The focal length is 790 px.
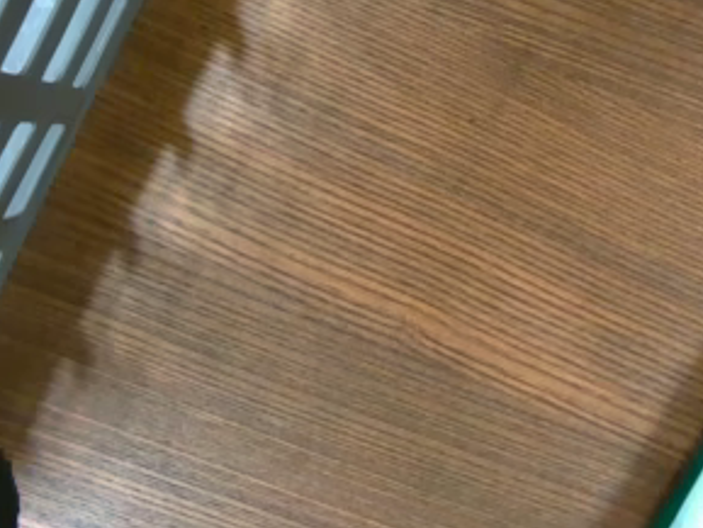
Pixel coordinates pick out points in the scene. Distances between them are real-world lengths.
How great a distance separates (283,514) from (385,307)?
7.4 cm

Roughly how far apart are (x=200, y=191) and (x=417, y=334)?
0.08m

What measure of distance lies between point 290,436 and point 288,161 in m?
0.09

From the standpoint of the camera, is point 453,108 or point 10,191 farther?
point 453,108

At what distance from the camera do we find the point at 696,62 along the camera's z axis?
0.24 meters

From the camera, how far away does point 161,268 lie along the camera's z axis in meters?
0.26

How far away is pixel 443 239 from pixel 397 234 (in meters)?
0.01

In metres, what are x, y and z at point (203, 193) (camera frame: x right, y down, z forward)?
(-0.046, -0.023, 0.254)

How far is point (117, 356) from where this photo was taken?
0.854 ft

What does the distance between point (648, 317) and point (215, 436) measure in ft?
0.47

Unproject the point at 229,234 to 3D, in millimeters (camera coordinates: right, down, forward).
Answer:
(-38, -10, 255)

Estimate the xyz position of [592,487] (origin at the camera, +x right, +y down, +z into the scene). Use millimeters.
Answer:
(78, 72, 255)

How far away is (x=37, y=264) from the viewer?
0.26 meters

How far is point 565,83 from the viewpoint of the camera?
0.24 m

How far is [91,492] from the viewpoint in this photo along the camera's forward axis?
26.5 centimetres

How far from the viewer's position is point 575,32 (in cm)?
24.2

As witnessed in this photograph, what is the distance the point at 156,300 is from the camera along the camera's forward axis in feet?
0.85

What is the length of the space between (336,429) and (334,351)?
0.03m

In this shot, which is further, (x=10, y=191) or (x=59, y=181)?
(x=59, y=181)

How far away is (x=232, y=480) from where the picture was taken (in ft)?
0.86
